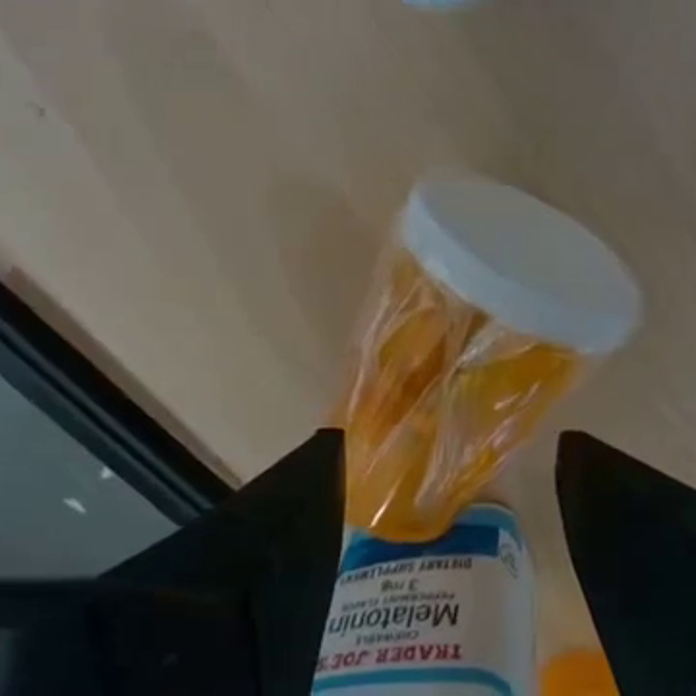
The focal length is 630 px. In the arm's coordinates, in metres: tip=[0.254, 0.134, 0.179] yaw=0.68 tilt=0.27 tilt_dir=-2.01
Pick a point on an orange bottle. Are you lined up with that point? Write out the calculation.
Orange bottle: pixel (470, 358)
Going straight down, the gripper lands at: (476, 420)
Error right in the image: about -0.001 m
Error up in the image: about 0.013 m
Image right, in the arm's axes = (cos(yaw), sin(yaw)) = (cos(0.68), sin(0.68)) = (0.778, 0.629)
Image up, in the arm's axes = (-sin(yaw), cos(yaw)) = (-0.629, 0.778)
Move = error right * image right + error up * image up = -0.001 * (0.778, 0.629) + 0.013 * (-0.629, 0.778) = (-0.009, 0.009) m
Goal = tip + move = (0.254, 0.134) + (-0.009, 0.009) = (0.245, 0.143) m
Distance to move = sqrt((-0.009)^2 + 0.009^2) = 0.013 m
Lined up (within 0.02 m)? 0.013 < 0.02, so yes
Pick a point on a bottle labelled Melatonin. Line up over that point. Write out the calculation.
Bottle labelled Melatonin: pixel (422, 623)
Going straight down, the gripper lands at: (476, 420)
Error right in the image: about -0.008 m
Error up in the image: about -0.050 m
Image right, in the arm's axes = (cos(yaw), sin(yaw)) = (cos(0.68), sin(0.68)) = (0.778, 0.629)
Image up, in the arm's axes = (-sin(yaw), cos(yaw)) = (-0.629, 0.778)
Move = error right * image right + error up * image up = -0.008 * (0.778, 0.629) + (-0.050) * (-0.629, 0.778) = (0.025, -0.044) m
Goal = tip + move = (0.254, 0.134) + (0.025, -0.044) = (0.279, 0.090) m
Distance to move = sqrt(0.025^2 + (-0.044)^2) = 0.051 m
Already lined up (within 0.02 m)? 0.051 >= 0.02, so no
